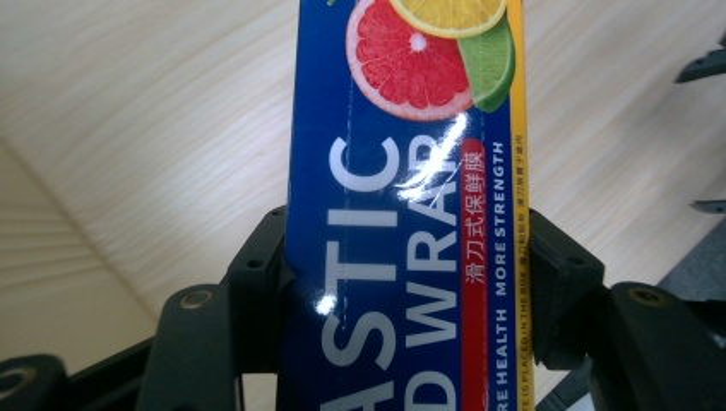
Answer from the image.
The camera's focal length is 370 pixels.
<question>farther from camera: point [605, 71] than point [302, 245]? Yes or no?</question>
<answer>yes</answer>
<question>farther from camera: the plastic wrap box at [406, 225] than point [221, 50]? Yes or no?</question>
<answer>no</answer>
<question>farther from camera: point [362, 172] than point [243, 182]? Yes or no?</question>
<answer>no</answer>
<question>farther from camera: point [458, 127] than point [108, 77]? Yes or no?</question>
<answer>no</answer>
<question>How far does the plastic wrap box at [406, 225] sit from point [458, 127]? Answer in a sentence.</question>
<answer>As the crow flies, point [458, 127] to the plastic wrap box at [406, 225] is 23 mm.</answer>
